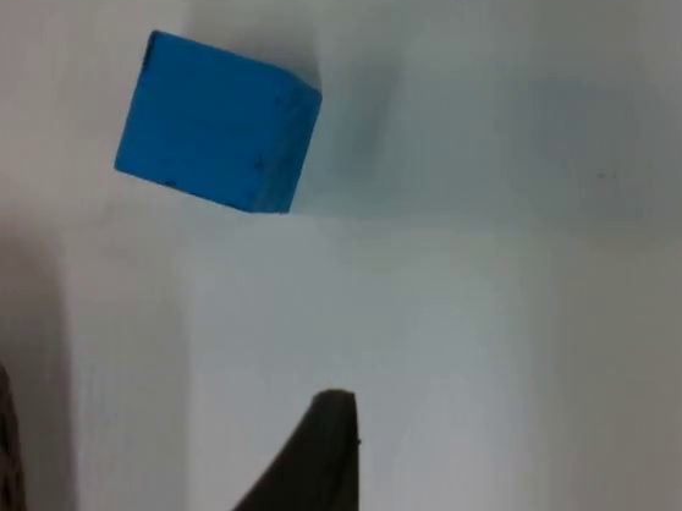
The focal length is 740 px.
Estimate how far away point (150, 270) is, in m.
0.29
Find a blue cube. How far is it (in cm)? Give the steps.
Location: (218, 124)
Edge pixels: (132, 100), (306, 152)
Span in the image = sqrt((306 - 132)^2 + (152 - 100)^2) = 182 px
Actual span ≈ 6.3 cm
Depth = focal length * actual span / span in the image = 740 * 6.3 / 182 = 25.6 cm
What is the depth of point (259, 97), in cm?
23.8
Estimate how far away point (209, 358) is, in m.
0.29
